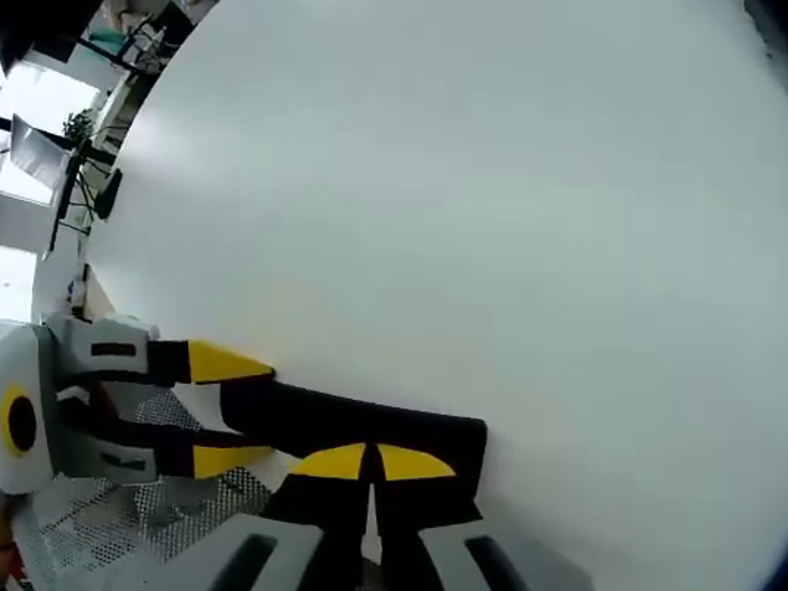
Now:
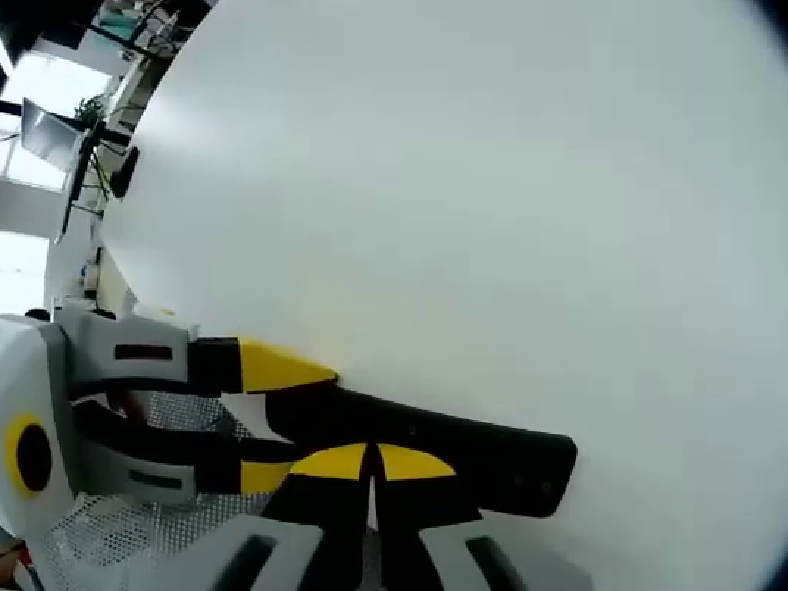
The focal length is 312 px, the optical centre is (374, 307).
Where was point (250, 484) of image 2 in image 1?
[203, 467]
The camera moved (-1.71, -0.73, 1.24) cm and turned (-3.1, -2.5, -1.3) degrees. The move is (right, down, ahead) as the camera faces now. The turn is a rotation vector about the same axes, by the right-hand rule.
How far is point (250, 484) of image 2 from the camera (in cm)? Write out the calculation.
Same point in image 1: (203, 467)
Lens distortion: too large to triangulate
Depth by eye ≈ 8.5 cm
